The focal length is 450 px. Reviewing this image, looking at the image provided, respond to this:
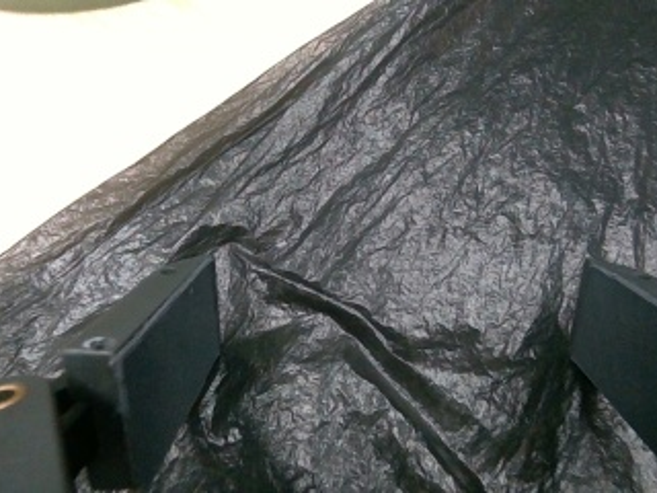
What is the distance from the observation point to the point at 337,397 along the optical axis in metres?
0.130

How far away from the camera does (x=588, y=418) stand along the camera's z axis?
107 millimetres

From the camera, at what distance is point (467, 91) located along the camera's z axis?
7.05 inches

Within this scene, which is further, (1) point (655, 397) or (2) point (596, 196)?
(2) point (596, 196)

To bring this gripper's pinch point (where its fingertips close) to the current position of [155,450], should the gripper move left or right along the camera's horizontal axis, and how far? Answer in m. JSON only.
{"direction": "left", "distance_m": 0.043}

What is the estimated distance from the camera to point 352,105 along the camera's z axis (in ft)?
0.559

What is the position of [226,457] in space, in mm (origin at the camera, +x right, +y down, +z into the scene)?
(-26, 54, 116)

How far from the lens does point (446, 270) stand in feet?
0.470

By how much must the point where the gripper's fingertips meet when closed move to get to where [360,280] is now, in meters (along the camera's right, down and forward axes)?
(-0.004, 0.004, 0.032)

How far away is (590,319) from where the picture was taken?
10.3 cm

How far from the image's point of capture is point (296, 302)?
143mm

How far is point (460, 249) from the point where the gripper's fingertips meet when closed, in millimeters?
46

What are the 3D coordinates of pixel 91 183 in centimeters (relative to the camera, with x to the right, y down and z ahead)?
(-7.8, -2.1, 15.0)

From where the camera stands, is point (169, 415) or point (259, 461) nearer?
point (169, 415)

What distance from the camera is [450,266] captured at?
144 millimetres

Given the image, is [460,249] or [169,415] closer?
[169,415]

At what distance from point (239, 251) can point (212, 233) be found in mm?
11

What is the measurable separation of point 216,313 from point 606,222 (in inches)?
5.23

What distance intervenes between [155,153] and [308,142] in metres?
0.053

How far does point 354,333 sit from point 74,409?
0.282 feet

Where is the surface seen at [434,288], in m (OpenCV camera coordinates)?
(0.034, 0.013, 0.141)

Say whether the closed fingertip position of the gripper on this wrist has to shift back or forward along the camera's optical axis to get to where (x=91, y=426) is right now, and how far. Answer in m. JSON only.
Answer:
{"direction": "back", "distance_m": 0.047}

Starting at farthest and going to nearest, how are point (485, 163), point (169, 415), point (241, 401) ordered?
point (485, 163)
point (241, 401)
point (169, 415)

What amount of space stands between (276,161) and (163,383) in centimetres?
10.0

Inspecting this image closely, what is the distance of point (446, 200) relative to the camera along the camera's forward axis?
6.11 inches

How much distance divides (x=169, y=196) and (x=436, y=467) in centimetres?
11.8

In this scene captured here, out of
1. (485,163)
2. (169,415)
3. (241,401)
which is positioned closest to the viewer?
(169,415)
